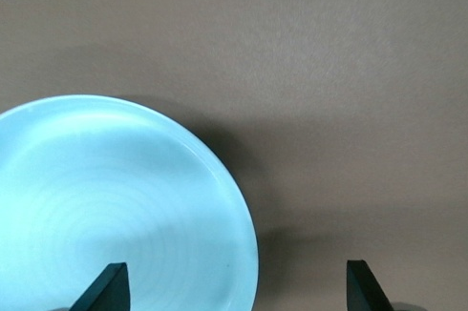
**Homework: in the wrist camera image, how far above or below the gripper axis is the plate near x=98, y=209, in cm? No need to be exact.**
up: 1 centimetre

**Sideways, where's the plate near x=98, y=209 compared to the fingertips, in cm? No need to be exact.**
left: 8 centimetres

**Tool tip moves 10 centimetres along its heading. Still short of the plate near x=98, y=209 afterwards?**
no

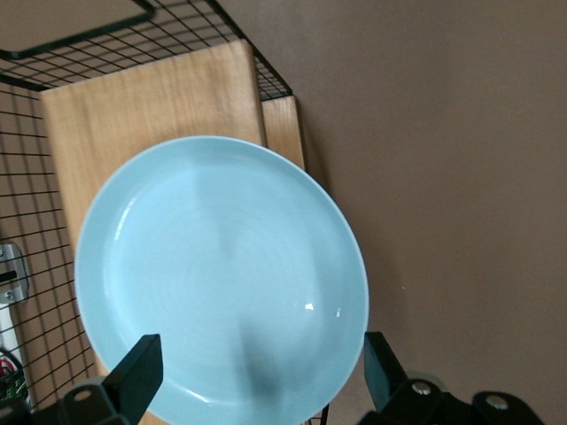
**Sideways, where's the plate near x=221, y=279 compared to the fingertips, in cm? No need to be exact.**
left: 3 centimetres

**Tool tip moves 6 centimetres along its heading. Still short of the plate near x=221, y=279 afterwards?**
no

